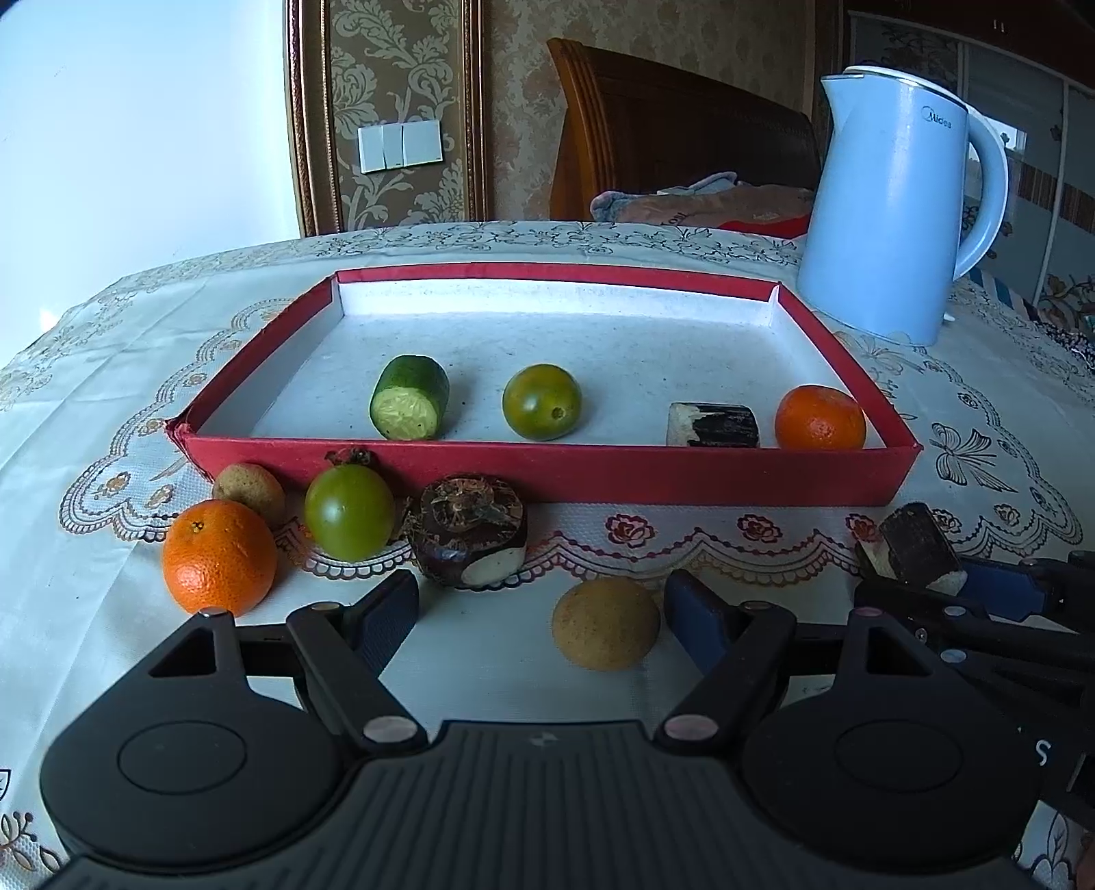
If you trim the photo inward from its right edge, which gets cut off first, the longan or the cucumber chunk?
the longan
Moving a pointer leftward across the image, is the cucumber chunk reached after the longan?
yes
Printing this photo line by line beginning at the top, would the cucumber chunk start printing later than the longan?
no
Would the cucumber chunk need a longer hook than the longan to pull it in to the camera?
yes
